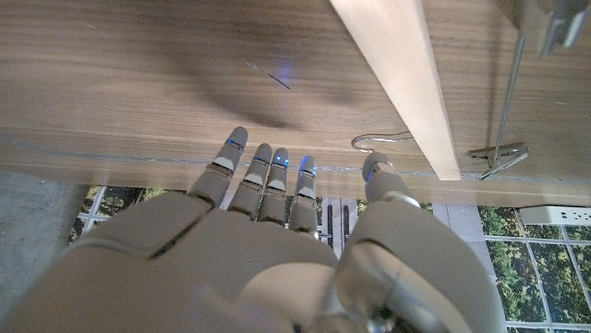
1. Please identify which of the spot at [338, 130] and the spot at [459, 189] is nearest the camera.
The nearer one is the spot at [338, 130].
2. Please identify which of the spot at [242, 74] and the spot at [223, 138] is nearest the camera.
The nearer one is the spot at [242, 74].
3. Please identify which of the spot at [90, 218] and the spot at [410, 144] is nearest the camera.
The nearer one is the spot at [410, 144].
4. Camera distance of the spot at [320, 131], in mm?
223 mm or so.
5. I need the actual distance from the spot at [242, 74] to the spot at [90, 218], not the on-screen one. Measure in mm.
roughly 678 mm
